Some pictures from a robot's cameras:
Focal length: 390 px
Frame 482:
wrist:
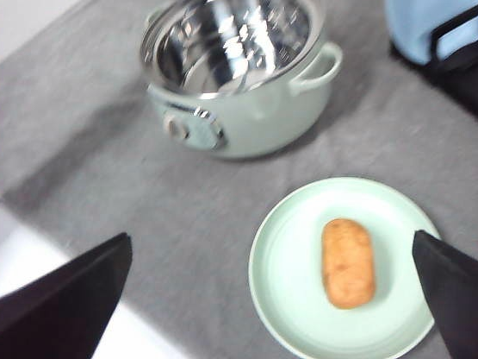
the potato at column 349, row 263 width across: 5.1 cm
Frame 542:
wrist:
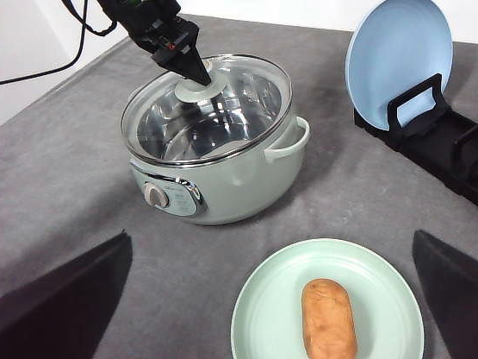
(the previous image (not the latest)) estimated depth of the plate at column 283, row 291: 41.9 cm
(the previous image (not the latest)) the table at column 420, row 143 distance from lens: 50.3 cm
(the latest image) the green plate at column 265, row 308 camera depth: 45.3 cm
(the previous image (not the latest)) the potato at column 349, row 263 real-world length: 8.7 cm
